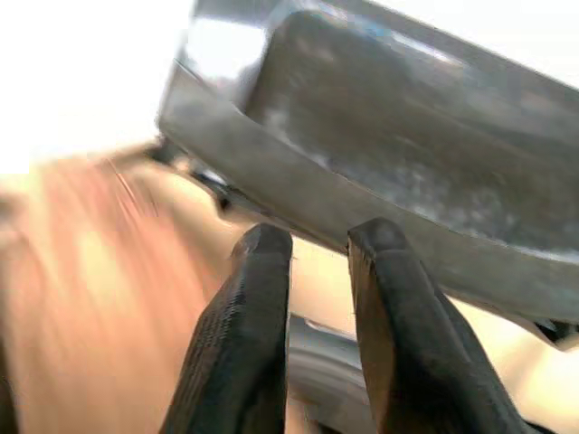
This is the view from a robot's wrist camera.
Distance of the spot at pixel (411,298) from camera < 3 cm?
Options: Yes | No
No
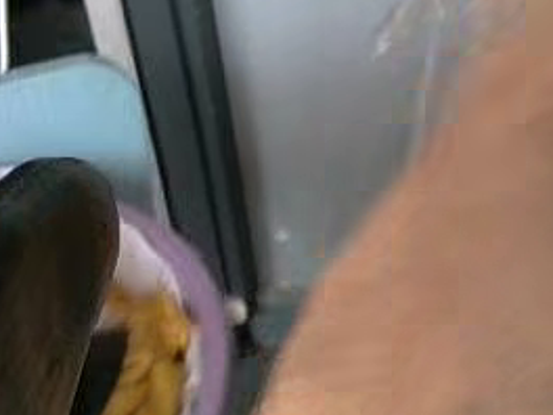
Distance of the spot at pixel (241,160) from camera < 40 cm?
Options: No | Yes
No
